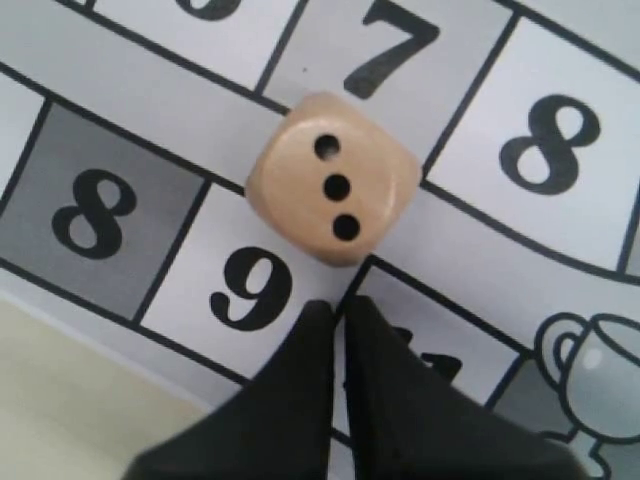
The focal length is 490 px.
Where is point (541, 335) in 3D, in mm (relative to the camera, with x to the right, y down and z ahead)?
(57, 29, 126)

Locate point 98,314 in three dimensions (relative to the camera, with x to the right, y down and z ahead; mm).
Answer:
(-60, 25, 135)

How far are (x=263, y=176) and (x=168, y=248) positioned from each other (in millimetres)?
47

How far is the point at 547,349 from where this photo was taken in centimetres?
12.7

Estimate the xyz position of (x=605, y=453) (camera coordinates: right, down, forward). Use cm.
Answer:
(7.5, 6.1, 12.9)

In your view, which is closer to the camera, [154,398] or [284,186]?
[284,186]

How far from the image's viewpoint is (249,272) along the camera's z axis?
13.0 centimetres

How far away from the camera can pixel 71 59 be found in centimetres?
12.6

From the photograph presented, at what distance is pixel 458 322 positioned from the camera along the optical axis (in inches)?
5.02

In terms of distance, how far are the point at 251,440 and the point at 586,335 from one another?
100 mm

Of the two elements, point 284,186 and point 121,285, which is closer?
point 284,186

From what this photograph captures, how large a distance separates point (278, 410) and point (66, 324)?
0.09m

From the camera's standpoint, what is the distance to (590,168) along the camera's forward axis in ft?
0.39

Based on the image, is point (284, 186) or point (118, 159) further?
point (118, 159)

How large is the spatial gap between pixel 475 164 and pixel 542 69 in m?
0.03

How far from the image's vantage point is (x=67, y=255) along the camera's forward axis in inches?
5.25

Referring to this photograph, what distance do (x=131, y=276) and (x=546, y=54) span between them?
11.8 centimetres

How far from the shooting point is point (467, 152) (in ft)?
0.40

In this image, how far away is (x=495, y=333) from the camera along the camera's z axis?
0.13 m

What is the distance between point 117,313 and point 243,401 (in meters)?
0.08

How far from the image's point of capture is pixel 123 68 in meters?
0.12
